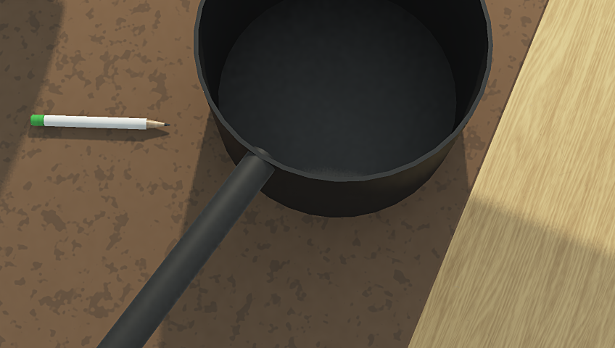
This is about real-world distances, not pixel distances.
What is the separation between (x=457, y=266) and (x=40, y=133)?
864mm

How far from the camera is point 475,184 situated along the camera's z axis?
1443 mm

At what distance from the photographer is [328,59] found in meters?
0.703

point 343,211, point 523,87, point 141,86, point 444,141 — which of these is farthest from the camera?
point 523,87

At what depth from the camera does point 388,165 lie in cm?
67.9

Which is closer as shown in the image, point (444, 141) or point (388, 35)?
point (444, 141)

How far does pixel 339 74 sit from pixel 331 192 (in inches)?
5.60

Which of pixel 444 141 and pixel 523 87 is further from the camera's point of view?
pixel 523 87

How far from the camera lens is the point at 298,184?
58.8 centimetres

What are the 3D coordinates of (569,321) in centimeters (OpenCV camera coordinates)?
(41.2, 23.2, 138.2)

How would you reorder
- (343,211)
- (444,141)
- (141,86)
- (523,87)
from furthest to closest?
(523,87) → (141,86) → (343,211) → (444,141)

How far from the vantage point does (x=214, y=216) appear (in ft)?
1.787

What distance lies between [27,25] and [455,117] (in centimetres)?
35.3

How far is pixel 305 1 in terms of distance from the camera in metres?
0.717

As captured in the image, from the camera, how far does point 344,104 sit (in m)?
0.693

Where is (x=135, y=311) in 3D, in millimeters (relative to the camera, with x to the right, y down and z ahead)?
(-101, 80, 515)

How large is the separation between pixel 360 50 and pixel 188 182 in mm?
173

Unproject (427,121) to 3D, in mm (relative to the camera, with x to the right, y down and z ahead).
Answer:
(94, -41, 689)

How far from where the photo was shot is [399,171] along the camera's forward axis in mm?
562

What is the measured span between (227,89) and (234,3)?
71 mm

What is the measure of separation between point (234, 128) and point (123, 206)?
10.4cm

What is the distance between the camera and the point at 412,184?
0.631 meters
